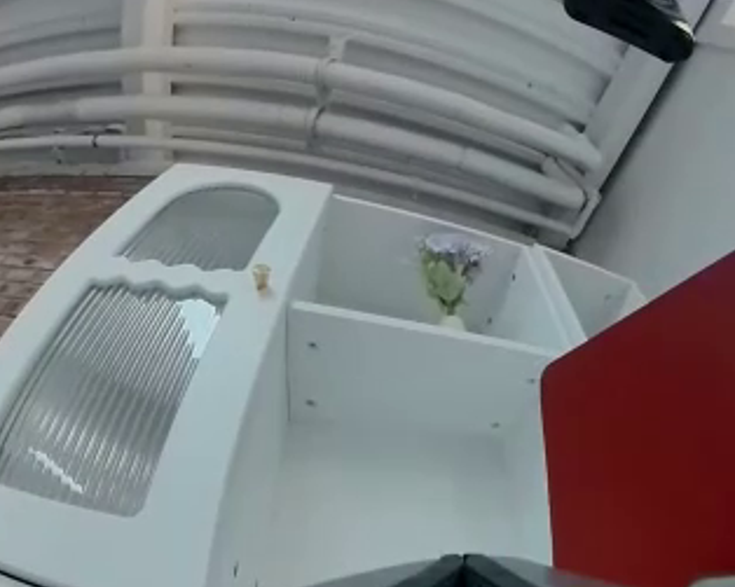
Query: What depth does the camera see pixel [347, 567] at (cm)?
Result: It's about 38.3 cm away.
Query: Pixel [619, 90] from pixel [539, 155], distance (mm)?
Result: That's roughly 434 mm.
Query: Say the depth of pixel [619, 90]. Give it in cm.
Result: Its depth is about 116.6 cm.
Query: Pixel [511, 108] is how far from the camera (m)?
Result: Roughly 1.422 m.
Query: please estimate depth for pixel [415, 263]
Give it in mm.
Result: Maybe 716 mm.
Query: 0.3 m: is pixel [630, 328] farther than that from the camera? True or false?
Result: False.
